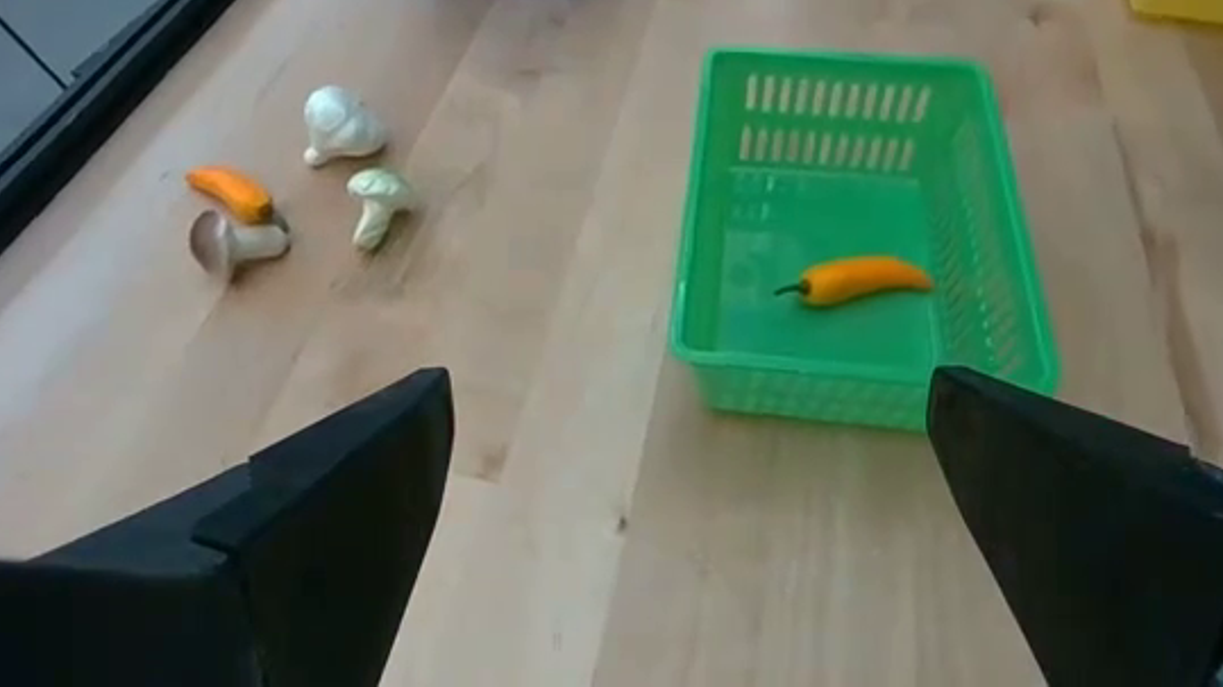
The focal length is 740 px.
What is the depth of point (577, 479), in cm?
25.4
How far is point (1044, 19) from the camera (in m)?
0.399
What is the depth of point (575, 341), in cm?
28.8
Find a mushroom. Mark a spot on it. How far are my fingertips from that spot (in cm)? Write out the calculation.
Where the fingertips would meet: at (691, 414), depth: about 11.0 cm
Mushroom: at (377, 187), depth: about 30.8 cm
Forward = object depth - fingertip depth = 30.8 - 11.0 = 19.8 cm
Right of the fingertips: about -11.3 cm
Down from the fingertips: about -6.1 cm
Distance = sqrt(forward^2 + right^2 + down^2) = sqrt(19.8^2 + (-11.3)^2 + (-6.1)^2) = 23.6 cm
